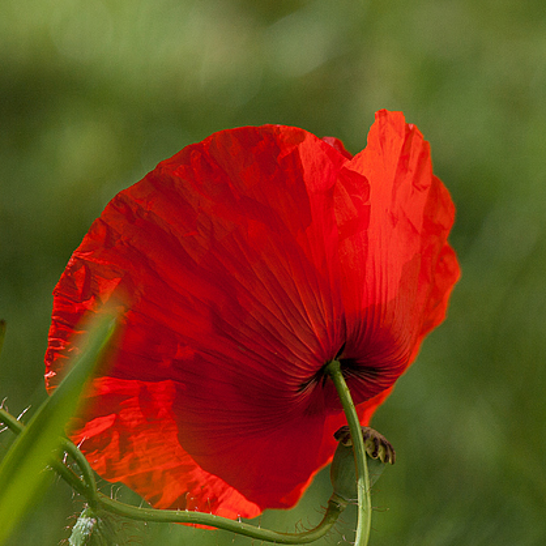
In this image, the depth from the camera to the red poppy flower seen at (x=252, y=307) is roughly 18.0 cm.
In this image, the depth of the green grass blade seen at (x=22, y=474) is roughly 13.9 cm.
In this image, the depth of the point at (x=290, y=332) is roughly 18.3 cm.
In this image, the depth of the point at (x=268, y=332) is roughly 18.2 cm.
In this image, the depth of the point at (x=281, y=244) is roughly 17.9 cm.
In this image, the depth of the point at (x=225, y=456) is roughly 19.2 cm.
